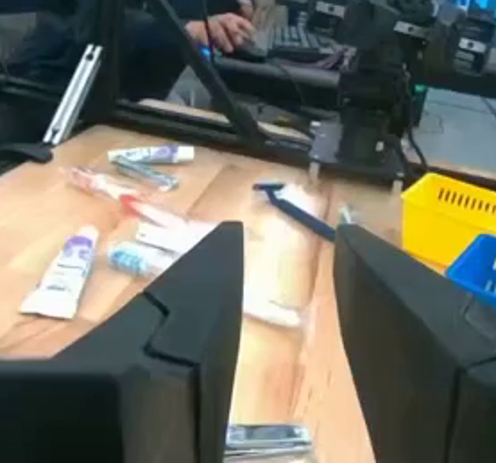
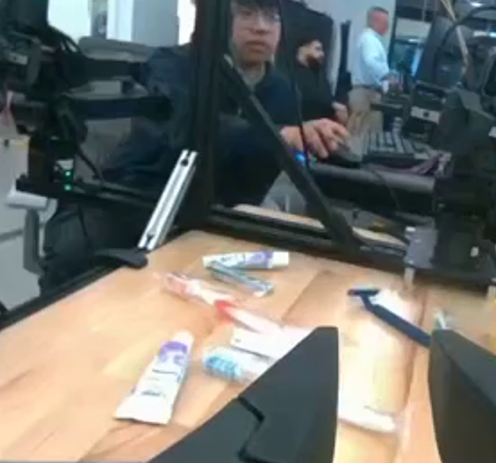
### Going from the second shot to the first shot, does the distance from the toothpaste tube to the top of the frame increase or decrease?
Decrease.

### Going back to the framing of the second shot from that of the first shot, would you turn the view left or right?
Left.

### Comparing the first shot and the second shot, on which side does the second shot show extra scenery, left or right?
Left.

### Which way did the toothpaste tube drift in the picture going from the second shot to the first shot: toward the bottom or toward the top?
Toward the top.

